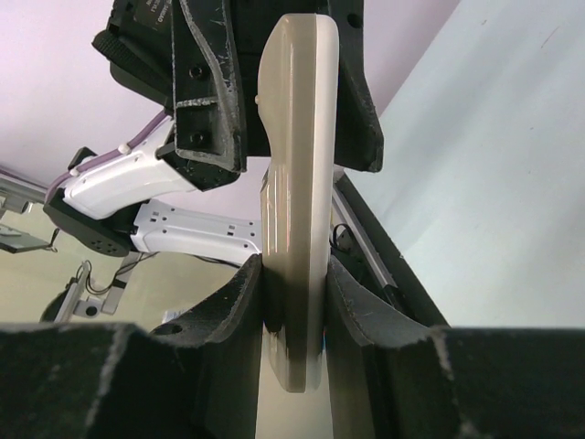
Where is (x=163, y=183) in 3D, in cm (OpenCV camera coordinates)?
(-13.3, -3.8, 35.5)

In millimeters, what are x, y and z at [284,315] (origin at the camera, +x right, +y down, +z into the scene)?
(-4, 32, 123)

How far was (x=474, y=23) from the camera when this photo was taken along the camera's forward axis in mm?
550

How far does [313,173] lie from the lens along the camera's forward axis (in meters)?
0.108

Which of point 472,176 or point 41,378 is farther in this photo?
point 472,176

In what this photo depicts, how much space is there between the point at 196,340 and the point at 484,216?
414 mm

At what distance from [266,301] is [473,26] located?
0.609 m

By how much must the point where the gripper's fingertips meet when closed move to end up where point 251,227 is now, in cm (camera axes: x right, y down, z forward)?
(-6.2, -0.9, 35.7)

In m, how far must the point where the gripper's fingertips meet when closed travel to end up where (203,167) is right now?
0.192

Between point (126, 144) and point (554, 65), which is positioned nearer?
point (126, 144)

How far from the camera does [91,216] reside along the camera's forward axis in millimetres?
420

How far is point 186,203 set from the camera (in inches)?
30.89

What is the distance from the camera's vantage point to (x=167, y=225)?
0.467 meters

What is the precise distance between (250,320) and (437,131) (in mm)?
517

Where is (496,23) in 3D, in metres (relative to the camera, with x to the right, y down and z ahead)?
(0.287, -0.285, 0.507)

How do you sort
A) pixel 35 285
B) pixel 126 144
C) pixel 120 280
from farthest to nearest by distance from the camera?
pixel 35 285 → pixel 120 280 → pixel 126 144

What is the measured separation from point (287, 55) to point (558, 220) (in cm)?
34.6

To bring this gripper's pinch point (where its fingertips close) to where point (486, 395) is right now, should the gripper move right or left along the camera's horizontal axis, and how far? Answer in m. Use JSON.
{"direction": "right", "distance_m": 0.017}

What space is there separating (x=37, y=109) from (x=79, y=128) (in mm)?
71

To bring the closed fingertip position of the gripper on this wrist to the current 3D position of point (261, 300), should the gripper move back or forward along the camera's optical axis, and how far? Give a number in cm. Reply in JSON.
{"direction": "back", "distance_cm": 2.8}

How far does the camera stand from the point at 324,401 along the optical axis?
51.9cm

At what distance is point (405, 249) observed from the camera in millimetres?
502

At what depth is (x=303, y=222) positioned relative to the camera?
0.369ft

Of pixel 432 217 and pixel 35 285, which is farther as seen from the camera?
pixel 35 285

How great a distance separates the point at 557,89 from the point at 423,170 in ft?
0.611

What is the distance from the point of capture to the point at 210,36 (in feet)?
0.484

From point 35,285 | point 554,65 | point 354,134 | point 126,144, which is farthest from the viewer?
point 35,285
